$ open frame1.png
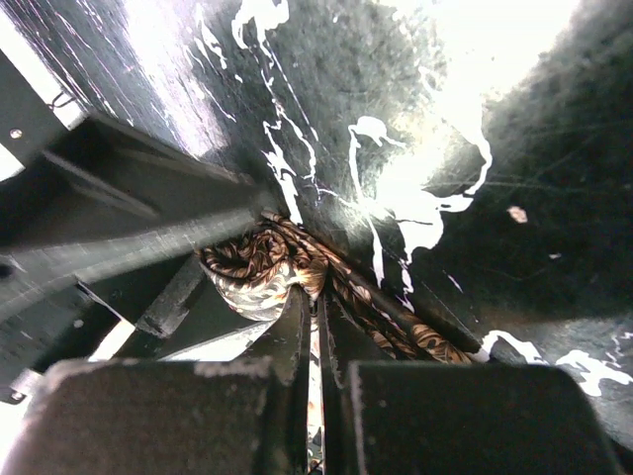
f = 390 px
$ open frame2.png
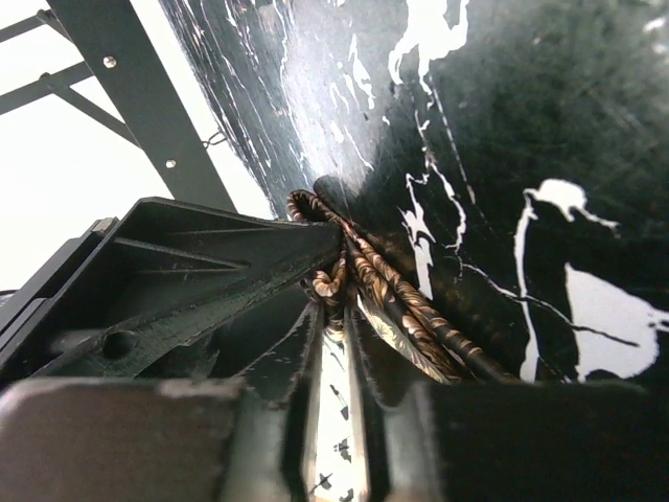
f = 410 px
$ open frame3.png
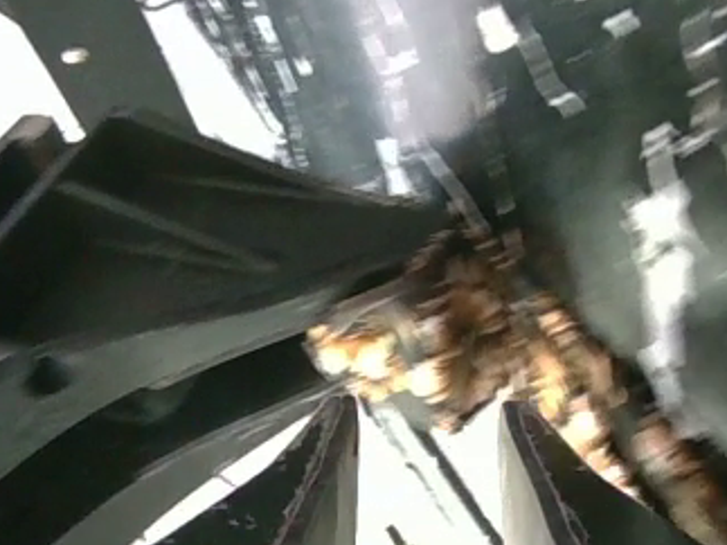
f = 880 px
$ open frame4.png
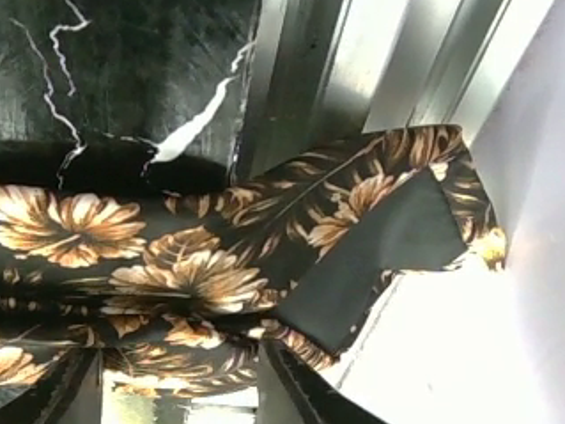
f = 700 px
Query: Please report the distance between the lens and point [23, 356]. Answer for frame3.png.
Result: 157 mm
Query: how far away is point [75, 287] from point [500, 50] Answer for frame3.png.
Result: 104 mm
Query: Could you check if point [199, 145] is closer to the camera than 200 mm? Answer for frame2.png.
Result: no
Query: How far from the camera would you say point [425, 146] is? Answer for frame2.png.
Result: 74 mm
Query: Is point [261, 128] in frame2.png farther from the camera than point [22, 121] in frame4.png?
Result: yes
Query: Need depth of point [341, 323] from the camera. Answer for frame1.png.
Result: 104 mm
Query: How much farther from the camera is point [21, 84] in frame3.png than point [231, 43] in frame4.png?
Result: 306 mm
